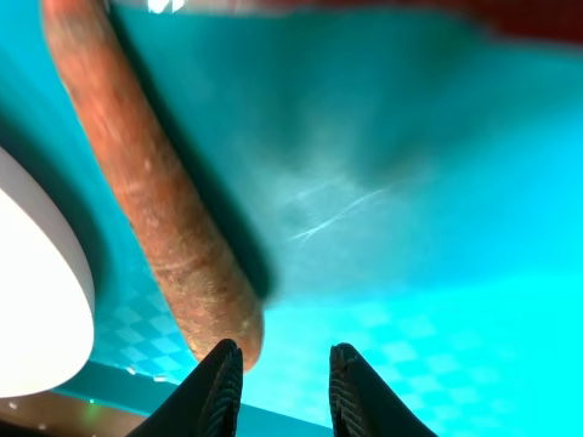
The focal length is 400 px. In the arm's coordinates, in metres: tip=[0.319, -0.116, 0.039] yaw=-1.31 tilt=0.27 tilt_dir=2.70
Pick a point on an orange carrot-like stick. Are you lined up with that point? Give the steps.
Orange carrot-like stick: at (210, 298)
Spot straight below the gripper: (307, 243)
Offset right in the picture ≈ -0.027 m
Offset up in the picture ≈ -0.006 m
Picture right, in the arm's axes = (cos(yaw), sin(yaw)) = (cos(-1.31), sin(-1.31)) = (0.258, -0.966)
Picture up, in the arm's axes = (-sin(yaw), cos(yaw)) = (0.966, 0.258)
Move = offset right · picture right + offset up · picture up = -0.027 · (0.258, -0.966) + (-0.006) · (0.966, 0.258) = (-0.013, 0.025) m
Target = tip + move = (0.319, -0.116) + (-0.013, 0.025) = (0.306, -0.091) m
Distance to move = √((-0.013)² + 0.025²) = 0.028 m
Lined up (within 0.02 m)? 0.028 ≥ 0.02, so no
